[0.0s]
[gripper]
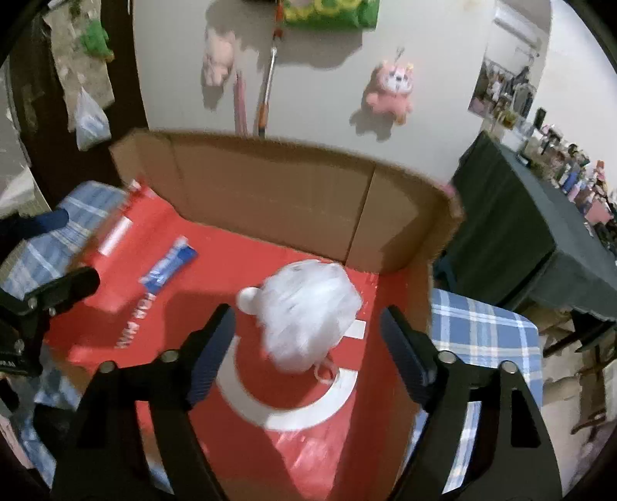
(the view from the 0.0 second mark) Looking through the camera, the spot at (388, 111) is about 777 mm away.
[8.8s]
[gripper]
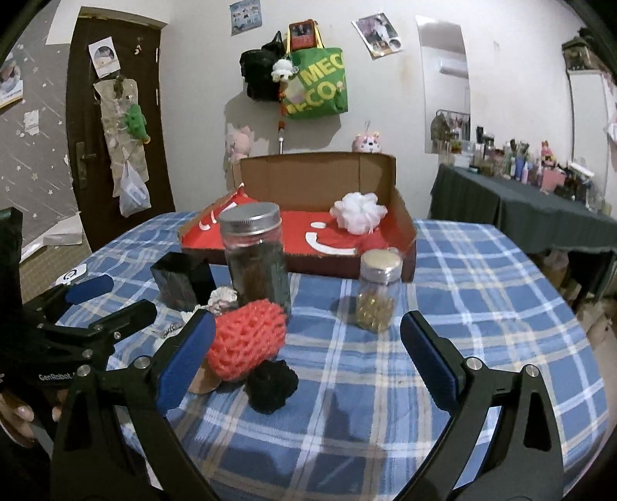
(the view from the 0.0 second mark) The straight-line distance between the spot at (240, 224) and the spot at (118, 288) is 178 mm.
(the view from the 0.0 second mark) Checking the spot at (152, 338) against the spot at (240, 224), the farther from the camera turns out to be the spot at (240, 224).
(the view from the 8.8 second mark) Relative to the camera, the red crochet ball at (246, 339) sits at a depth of 157 mm.
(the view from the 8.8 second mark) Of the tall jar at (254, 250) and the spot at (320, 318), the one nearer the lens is the tall jar at (254, 250).
